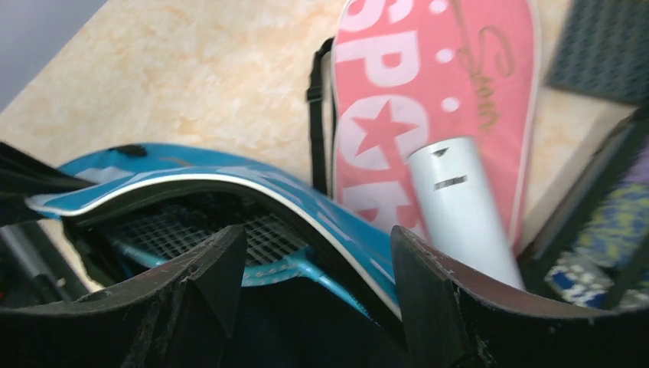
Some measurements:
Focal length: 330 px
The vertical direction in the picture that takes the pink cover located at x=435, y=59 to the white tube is down.
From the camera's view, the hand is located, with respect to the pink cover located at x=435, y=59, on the left.
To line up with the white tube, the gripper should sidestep right.
